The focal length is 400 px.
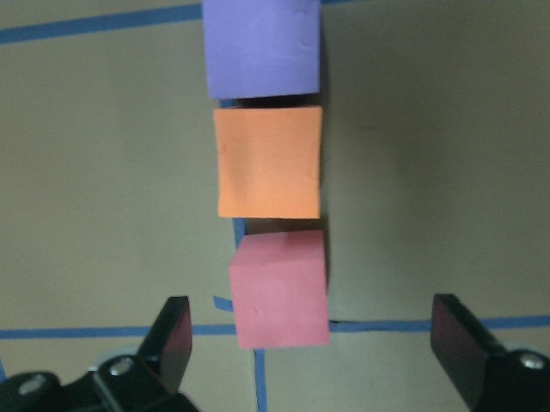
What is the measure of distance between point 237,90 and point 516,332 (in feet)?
0.922

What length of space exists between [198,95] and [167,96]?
2.3cm

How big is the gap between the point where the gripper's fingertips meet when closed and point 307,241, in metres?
0.129

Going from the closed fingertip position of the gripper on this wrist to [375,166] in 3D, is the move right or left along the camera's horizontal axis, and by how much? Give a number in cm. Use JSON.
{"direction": "right", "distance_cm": 5.5}

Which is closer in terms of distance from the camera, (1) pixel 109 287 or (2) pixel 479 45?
(2) pixel 479 45

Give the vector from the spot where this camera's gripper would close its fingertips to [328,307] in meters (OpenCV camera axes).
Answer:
(0.026, 0.044, 0.163)

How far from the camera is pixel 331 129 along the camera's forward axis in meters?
0.283

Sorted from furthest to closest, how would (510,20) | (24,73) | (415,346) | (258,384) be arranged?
(258,384) > (415,346) > (24,73) > (510,20)

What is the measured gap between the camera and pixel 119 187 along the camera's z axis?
309 millimetres

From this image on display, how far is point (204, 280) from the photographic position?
0.325 m

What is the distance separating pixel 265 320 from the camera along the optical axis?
0.273 m

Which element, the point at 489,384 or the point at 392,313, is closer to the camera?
the point at 489,384

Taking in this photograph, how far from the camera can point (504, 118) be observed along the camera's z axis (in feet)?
0.899

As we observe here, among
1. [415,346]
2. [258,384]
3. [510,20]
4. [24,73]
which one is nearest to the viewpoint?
[510,20]

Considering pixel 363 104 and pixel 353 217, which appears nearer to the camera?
pixel 363 104

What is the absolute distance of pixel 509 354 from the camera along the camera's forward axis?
0.104 m

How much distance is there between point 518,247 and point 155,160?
0.279 metres

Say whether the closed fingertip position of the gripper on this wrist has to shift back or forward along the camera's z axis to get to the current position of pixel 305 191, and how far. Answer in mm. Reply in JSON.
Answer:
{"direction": "forward", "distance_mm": 99}

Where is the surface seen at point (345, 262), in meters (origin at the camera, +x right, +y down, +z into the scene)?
(0.049, 0.044, 0.310)

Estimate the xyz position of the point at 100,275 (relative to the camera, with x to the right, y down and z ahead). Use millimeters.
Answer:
(-149, 58, 331)

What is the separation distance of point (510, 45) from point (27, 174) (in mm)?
360

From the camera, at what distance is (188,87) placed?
0.285m

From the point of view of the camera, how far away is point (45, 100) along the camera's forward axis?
11.63 inches

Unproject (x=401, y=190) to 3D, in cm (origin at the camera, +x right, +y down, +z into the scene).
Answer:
(8.7, -1.1, 29.2)

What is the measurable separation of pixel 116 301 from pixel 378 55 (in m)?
0.281

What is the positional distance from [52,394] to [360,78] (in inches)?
9.72

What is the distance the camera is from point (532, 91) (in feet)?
0.879
